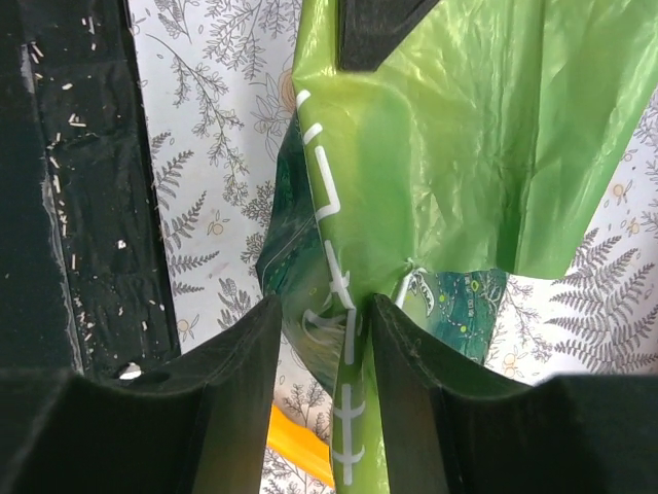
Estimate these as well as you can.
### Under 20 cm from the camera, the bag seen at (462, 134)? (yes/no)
yes

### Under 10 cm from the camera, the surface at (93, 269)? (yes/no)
no

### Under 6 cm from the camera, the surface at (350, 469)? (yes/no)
no

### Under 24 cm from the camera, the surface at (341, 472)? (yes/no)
yes

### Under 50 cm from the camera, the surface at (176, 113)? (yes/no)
yes

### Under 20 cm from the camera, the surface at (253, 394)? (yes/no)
yes

